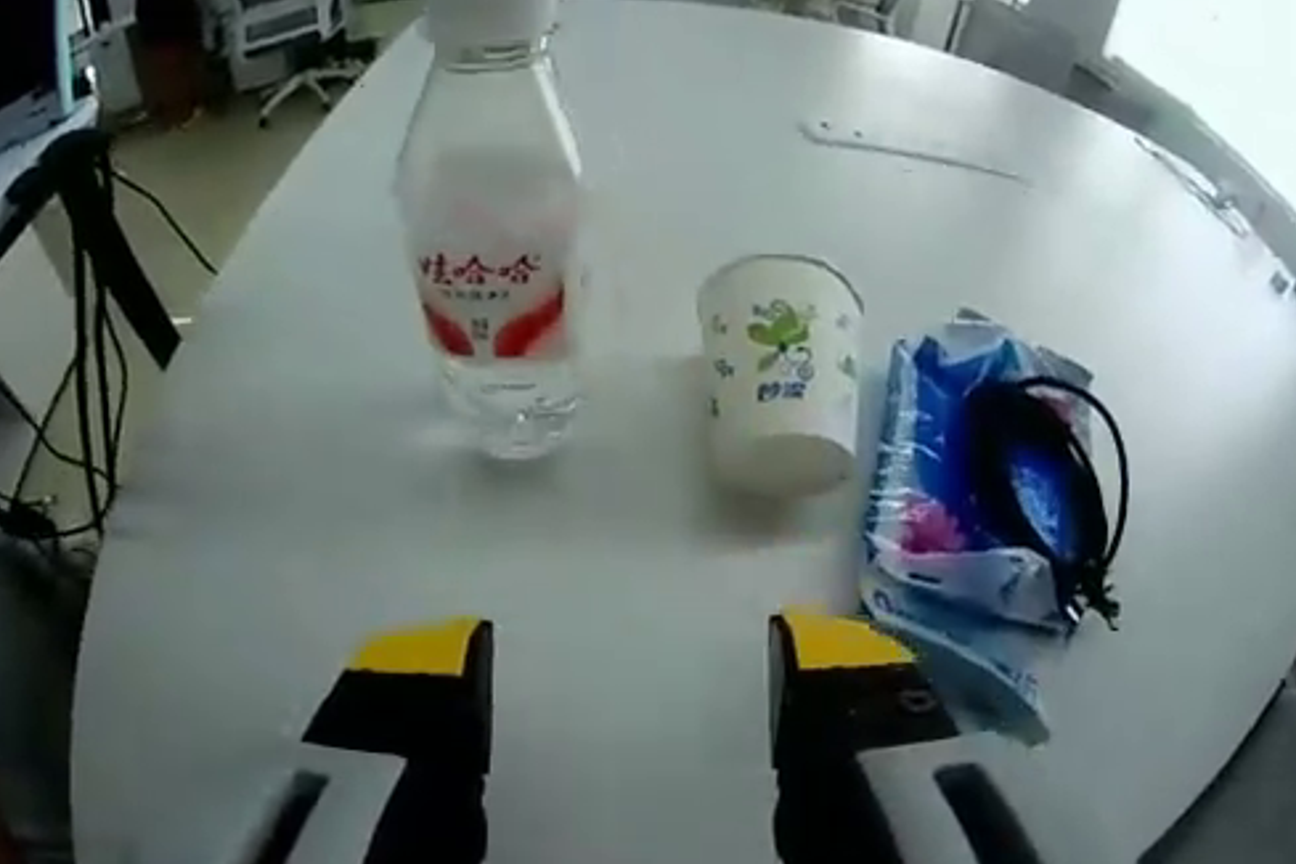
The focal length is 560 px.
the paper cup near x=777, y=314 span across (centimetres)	6
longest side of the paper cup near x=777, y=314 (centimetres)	9
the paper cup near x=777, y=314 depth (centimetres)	20
